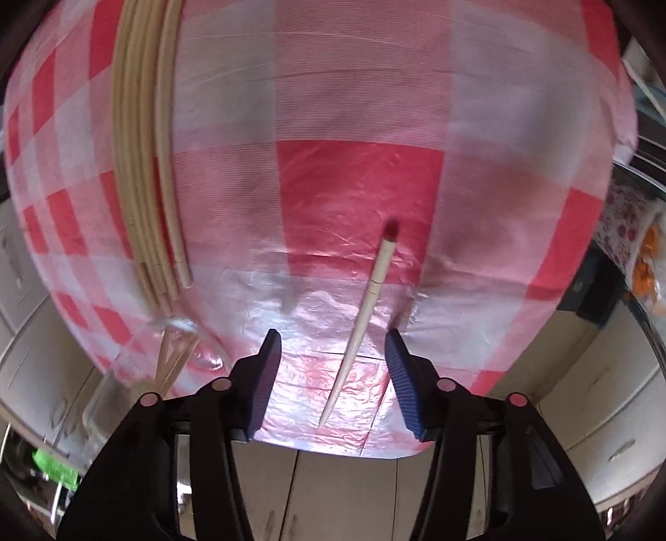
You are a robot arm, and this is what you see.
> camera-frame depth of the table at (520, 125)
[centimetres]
Around 6.3 cm
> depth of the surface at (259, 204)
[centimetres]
Around 10.4 cm
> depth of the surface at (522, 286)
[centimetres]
Around 10.5 cm
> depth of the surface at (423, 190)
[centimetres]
Around 8.9 cm
